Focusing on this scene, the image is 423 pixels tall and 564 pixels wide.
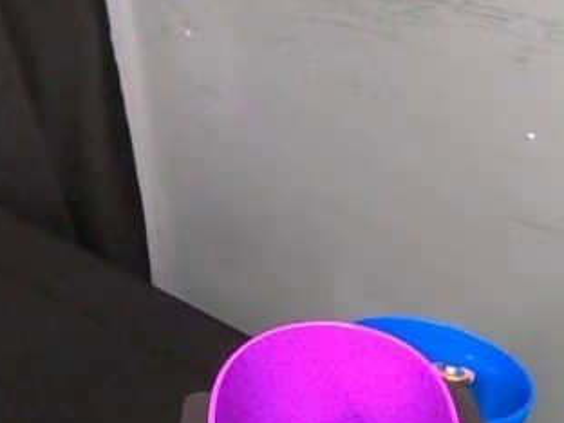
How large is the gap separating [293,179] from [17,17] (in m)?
0.360

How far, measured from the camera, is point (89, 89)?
2.760 feet

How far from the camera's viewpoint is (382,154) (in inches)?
28.37

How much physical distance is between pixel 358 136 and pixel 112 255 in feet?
1.399

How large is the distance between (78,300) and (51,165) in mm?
381

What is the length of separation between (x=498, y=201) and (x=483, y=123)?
0.258ft

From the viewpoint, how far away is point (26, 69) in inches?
32.14

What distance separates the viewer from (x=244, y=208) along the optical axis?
904 mm

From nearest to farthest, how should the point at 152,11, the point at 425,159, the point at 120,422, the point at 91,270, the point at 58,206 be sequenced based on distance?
the point at 120,422 → the point at 91,270 → the point at 425,159 → the point at 152,11 → the point at 58,206

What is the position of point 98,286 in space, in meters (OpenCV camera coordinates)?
(-0.142, 0.058, 0.551)

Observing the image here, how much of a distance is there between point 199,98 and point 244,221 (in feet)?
0.559

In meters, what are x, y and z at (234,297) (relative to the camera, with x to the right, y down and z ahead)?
(-0.068, 0.122, 1.019)

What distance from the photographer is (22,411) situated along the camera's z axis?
45.3cm

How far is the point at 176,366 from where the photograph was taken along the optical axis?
0.477m

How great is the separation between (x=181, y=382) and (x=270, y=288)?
494 mm

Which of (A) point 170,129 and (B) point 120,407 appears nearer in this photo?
(B) point 120,407

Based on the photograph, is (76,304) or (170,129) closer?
(76,304)

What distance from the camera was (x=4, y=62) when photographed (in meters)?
0.801

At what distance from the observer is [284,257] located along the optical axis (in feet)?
2.964

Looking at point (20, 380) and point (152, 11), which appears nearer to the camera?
point (20, 380)

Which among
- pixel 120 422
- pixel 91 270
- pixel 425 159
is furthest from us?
pixel 425 159

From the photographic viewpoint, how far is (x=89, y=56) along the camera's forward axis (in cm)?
82.1

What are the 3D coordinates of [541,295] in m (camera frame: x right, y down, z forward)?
(0.248, 0.080, 0.686)
